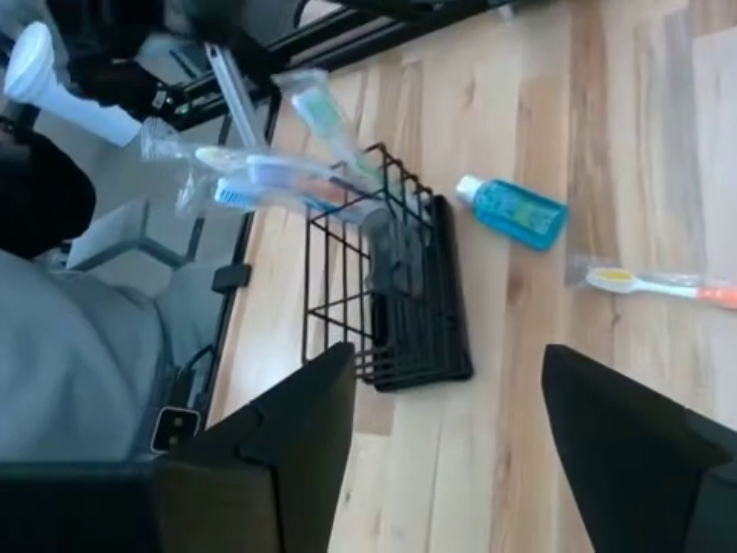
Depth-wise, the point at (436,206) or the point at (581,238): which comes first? The point at (581,238).
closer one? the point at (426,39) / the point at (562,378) The point at (562,378).
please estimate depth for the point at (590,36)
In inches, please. 15.6 inches.
